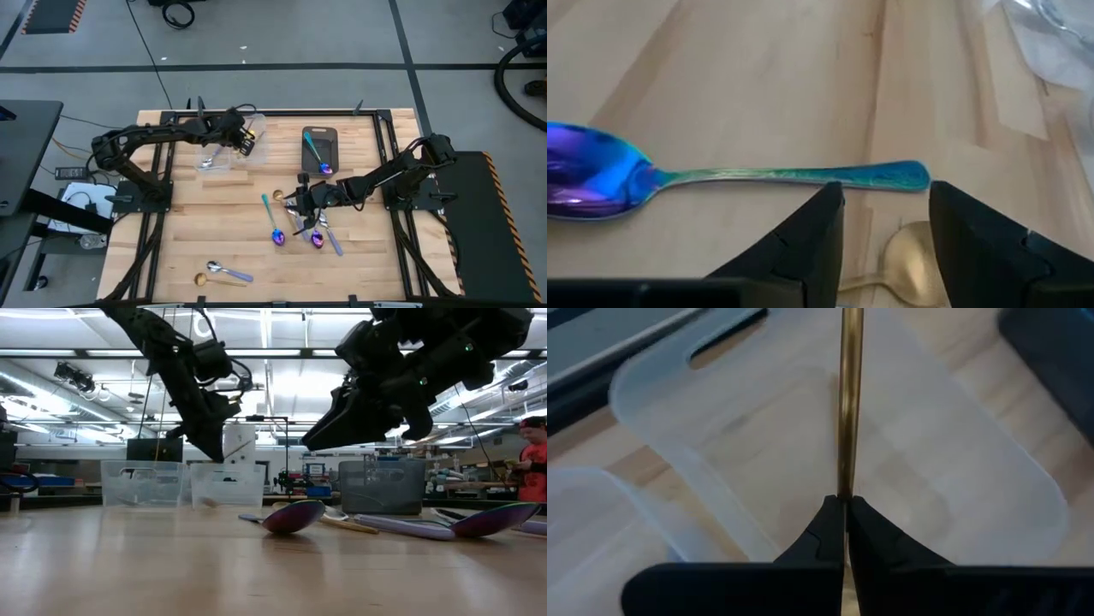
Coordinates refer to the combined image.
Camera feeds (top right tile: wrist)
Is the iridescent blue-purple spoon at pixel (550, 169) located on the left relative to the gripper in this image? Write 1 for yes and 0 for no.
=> 1
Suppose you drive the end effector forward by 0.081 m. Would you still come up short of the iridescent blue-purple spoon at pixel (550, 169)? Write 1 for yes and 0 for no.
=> 0
